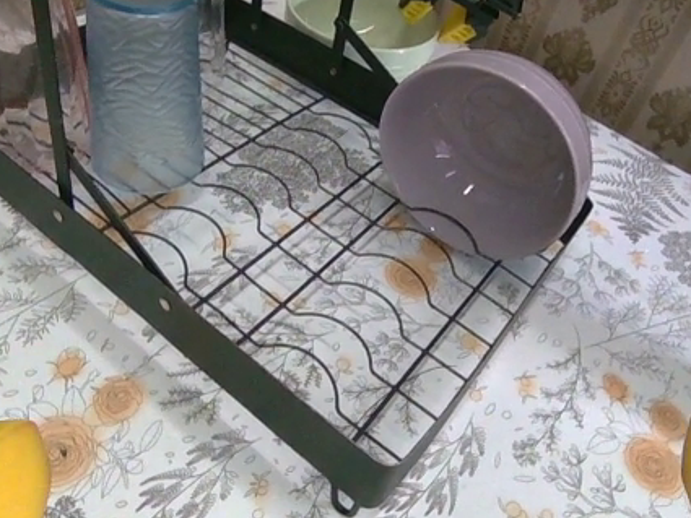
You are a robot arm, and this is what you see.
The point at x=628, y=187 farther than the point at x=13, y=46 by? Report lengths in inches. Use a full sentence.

Relative to the point at x=13, y=46, the point at x=628, y=187 is further back by 9.0 in.

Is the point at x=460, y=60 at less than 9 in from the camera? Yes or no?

no

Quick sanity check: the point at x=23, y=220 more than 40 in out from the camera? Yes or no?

no

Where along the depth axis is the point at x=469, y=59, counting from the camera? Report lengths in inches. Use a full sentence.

The distance between the camera and the point at x=469, y=59 comes out to 15.6 in.

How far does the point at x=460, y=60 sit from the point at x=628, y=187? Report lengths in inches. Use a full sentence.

The distance separating the point at x=628, y=187 and the point at x=460, y=60 is roughly 11.9 in.

